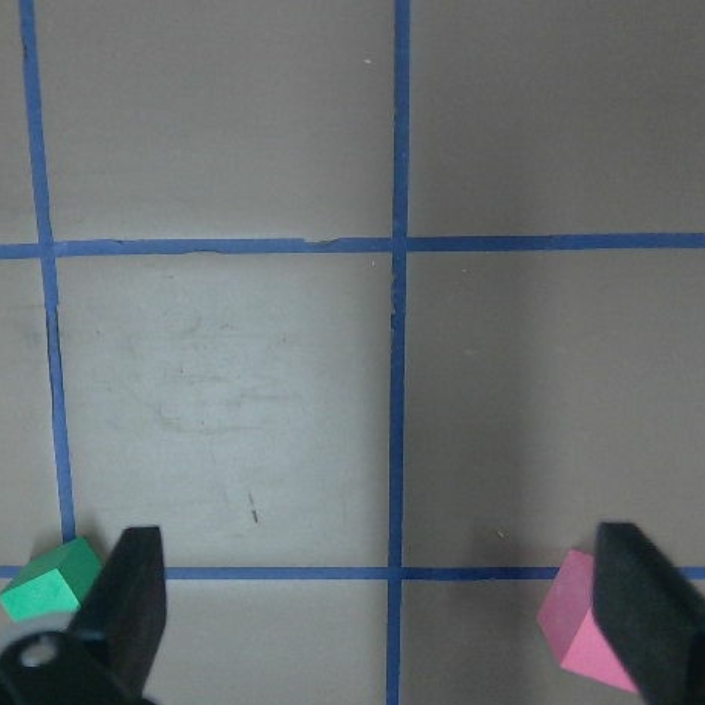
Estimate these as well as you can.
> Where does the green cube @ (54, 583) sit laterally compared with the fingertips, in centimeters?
Maybe 19.9 cm to the left.
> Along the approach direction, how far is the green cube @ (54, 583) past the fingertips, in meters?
0.285 m along the approach axis.
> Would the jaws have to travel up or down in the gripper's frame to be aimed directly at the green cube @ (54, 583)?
It's down.
